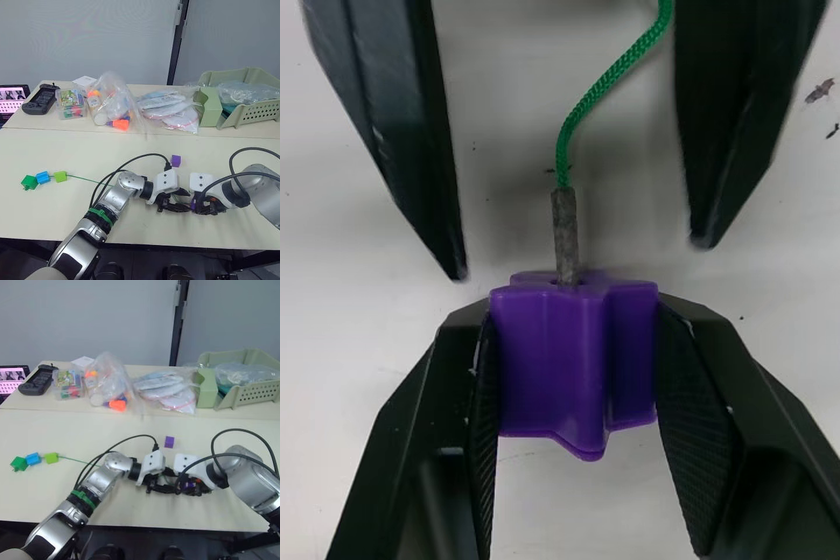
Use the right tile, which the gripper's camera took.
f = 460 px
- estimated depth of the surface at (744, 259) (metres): 0.108
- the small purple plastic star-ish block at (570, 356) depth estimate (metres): 0.080
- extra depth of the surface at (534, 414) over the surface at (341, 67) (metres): 0.024
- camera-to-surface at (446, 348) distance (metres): 0.073
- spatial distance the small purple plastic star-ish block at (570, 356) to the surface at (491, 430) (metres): 0.018
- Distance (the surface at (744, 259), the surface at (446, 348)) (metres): 0.072
